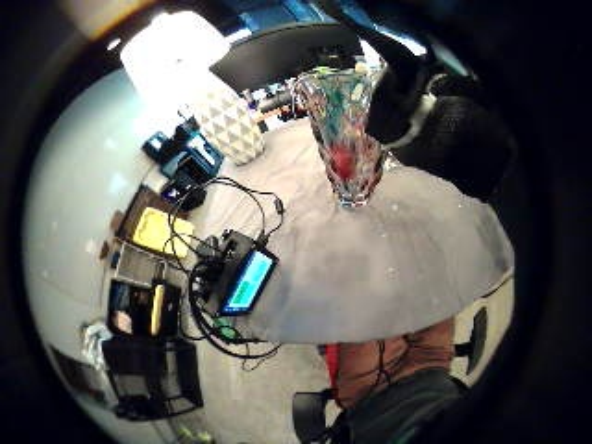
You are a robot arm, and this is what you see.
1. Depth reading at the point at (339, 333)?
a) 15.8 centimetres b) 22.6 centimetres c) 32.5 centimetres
a
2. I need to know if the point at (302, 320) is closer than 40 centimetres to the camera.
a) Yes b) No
a
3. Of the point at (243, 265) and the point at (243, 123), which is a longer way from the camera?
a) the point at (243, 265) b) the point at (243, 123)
b
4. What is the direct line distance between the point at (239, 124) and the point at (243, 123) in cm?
1.6 centimetres.
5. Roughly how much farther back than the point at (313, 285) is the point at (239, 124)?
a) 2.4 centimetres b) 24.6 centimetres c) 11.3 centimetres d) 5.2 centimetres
b
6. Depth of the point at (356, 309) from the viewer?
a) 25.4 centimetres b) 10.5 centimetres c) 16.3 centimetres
c
